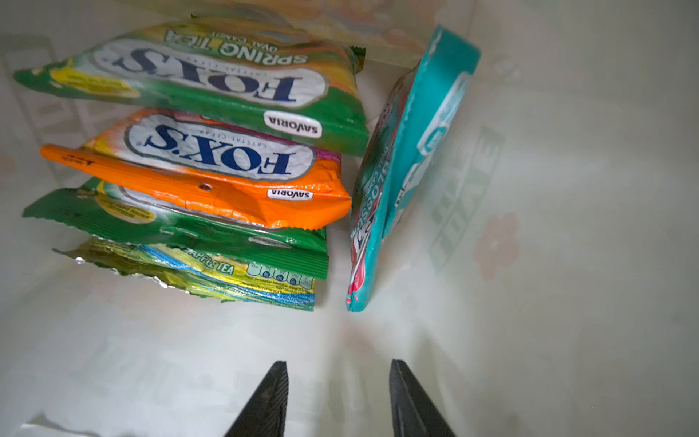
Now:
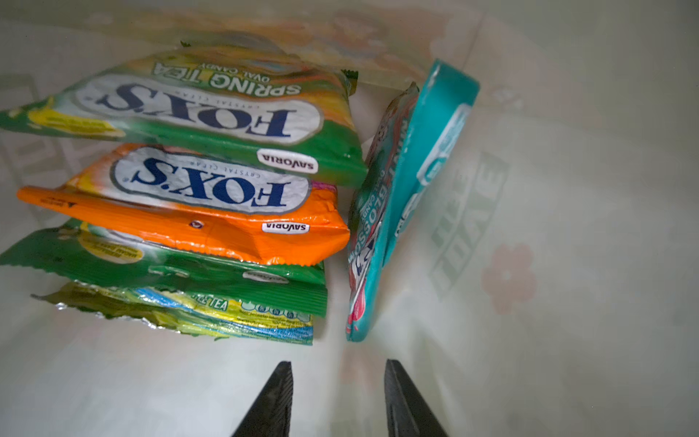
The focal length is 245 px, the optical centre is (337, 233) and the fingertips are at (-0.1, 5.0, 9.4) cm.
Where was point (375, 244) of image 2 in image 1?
[375, 214]
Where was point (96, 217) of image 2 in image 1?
[112, 175]
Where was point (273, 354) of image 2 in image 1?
[276, 319]
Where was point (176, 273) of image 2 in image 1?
[186, 234]
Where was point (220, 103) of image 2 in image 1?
[229, 69]
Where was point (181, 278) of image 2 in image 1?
[190, 238]
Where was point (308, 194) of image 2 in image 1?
[313, 164]
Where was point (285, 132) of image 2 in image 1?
[291, 97]
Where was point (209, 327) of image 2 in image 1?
[216, 289]
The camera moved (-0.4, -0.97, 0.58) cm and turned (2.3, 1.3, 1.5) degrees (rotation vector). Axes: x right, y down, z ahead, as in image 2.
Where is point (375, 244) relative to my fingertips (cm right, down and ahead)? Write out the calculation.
In image 1: (375, 214)
Lens distortion: small, but non-square pixels can throw off triangulation
Depth: about 12.5 cm
Right of the camera = (x - centre x) * depth / focal length = (375 - 337) * 12.5 / 245 = 1.9 cm
Down from the camera = (y - centre y) * depth / focal length = (244 - 233) * 12.5 / 245 = 0.6 cm
From the fingertips = (right, down, depth) - fingertips = (1.9, 0.6, 12.5) - (-0.1, 5.0, 9.4) = (2.0, -4.4, 3.1) cm
Between the fingers? no
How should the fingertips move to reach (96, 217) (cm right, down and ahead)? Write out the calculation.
In image 1: (112, 175)
Lens distortion: small, but non-square pixels can throw off triangulation
Depth: about 11.8 cm
Right of the camera = (x - centre x) * depth / focal length = (96 - 337) * 11.8 / 245 = -11.6 cm
Down from the camera = (y - centre y) * depth / focal length = (217 - 233) * 11.8 / 245 = -0.8 cm
From the fingertips = (right, down, depth) - fingertips = (-11.6, -0.8, 11.8) - (-0.1, 5.0, 9.4) = (-11.5, -5.8, 2.4) cm
Between the fingers? no
